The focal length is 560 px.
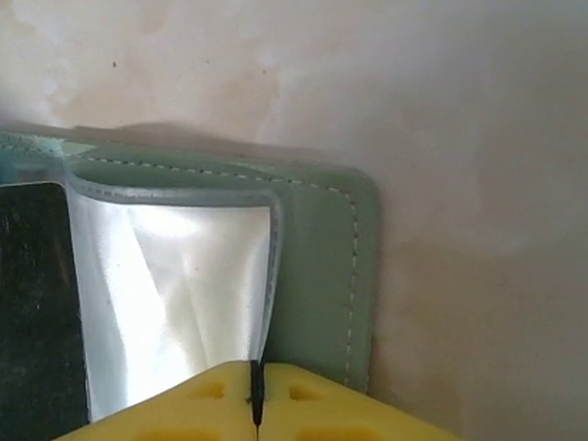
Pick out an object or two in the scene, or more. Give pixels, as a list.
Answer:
- clear pocket (179,289)

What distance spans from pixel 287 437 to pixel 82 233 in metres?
0.056

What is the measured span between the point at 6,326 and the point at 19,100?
0.143 feet

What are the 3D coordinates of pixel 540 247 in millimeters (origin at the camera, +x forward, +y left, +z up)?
(78, -33, -4)

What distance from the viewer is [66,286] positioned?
0.346 ft

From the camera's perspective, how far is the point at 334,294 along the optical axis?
0.089m

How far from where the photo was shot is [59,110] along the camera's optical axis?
0.331 ft

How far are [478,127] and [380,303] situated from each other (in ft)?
0.101

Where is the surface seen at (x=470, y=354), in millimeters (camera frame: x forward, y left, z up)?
(86, -26, -20)

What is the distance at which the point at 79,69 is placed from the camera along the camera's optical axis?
0.316 ft

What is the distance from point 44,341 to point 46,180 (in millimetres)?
32

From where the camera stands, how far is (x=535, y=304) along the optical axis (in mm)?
80

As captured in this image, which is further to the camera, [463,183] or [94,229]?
[94,229]

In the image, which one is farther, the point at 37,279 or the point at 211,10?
the point at 37,279

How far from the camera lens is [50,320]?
0.350 feet

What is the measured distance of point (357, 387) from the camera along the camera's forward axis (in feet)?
0.306

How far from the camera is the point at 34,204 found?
100 mm
